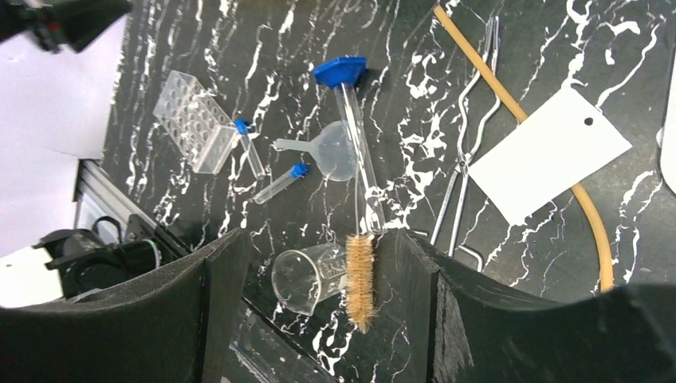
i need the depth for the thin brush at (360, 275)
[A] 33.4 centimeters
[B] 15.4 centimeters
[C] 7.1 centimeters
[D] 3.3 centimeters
A
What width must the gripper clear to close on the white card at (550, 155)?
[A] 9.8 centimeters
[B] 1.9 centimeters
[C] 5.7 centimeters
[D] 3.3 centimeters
C
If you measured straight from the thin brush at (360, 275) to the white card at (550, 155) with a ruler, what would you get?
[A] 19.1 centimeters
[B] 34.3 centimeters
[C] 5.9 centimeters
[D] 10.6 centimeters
A
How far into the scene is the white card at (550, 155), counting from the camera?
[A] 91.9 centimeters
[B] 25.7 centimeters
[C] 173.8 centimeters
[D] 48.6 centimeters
B
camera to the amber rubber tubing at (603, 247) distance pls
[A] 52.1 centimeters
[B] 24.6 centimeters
B
